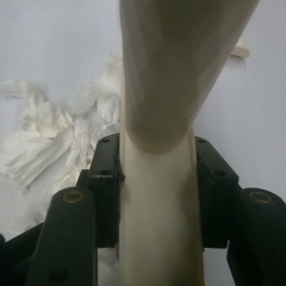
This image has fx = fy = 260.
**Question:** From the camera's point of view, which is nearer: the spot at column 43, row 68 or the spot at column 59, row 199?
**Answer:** the spot at column 59, row 199

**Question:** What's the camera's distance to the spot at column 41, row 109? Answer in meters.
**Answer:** 0.169 m

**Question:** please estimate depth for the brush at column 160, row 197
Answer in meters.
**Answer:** 0.084 m

